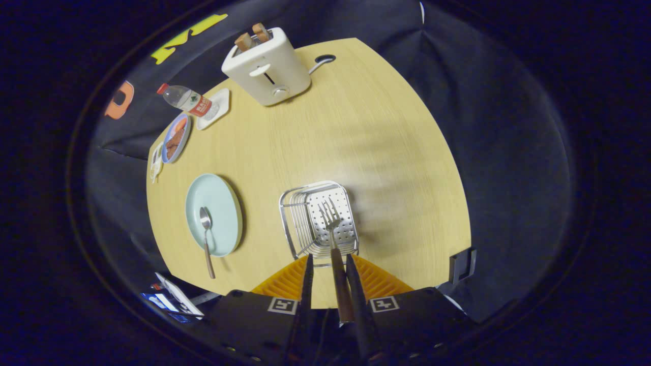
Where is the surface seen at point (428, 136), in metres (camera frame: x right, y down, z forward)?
(0.189, -0.108, 0.259)

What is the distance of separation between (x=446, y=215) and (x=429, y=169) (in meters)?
0.104

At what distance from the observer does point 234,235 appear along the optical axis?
0.293m

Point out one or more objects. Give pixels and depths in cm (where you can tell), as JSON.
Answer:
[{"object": "spoon", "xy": [205, 239], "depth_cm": 28.2}, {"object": "wire holder", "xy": [318, 219]}, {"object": "pale wood-grain table", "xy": [386, 127], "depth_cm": 27.4}]

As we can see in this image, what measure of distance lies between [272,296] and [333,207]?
0.202 meters

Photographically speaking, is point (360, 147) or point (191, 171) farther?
point (191, 171)

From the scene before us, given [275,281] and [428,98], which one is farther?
[428,98]

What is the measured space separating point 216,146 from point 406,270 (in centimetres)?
53.2

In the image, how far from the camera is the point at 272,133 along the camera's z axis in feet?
1.019

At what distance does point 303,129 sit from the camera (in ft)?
0.984

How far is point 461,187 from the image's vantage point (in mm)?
241

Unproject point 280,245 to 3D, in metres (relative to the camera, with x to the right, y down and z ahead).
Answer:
(-0.093, 0.129, 0.281)

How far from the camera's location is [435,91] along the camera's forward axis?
0.353m

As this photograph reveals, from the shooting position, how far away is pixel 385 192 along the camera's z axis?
0.865 ft

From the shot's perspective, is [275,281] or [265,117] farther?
[265,117]

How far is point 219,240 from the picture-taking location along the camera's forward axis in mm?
299

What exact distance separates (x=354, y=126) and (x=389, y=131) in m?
0.066

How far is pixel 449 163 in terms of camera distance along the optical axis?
24.9cm
